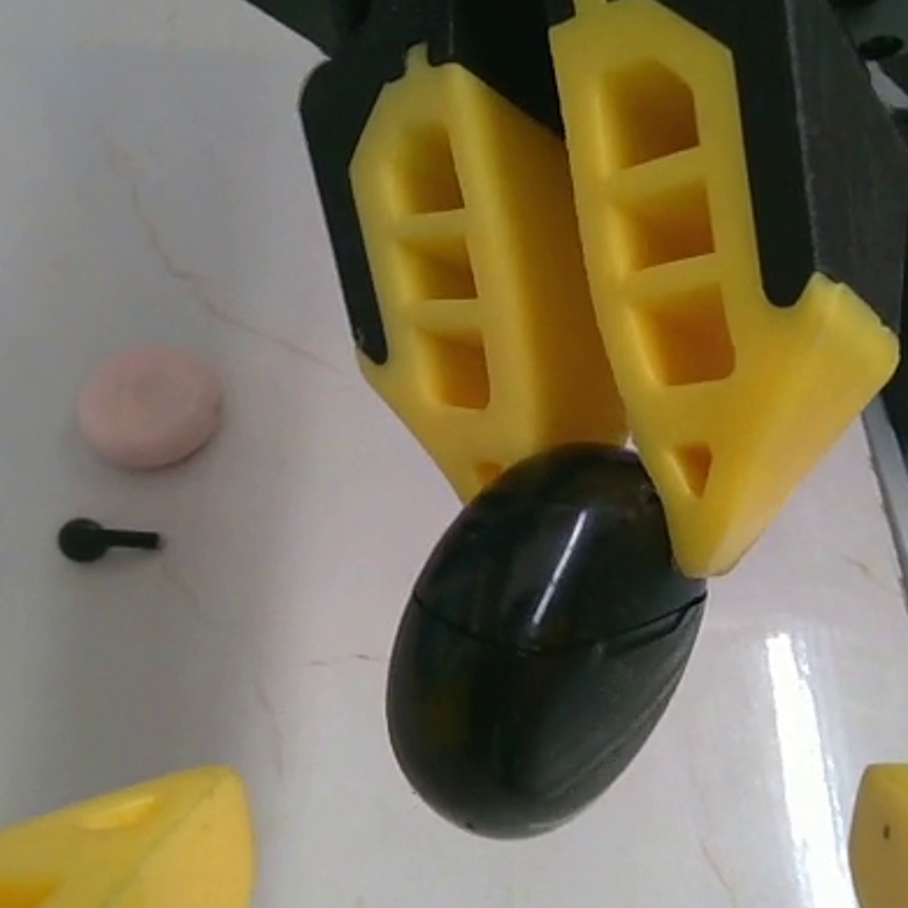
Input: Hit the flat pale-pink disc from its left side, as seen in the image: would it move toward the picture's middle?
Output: yes
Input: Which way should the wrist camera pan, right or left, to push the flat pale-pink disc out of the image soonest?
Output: right
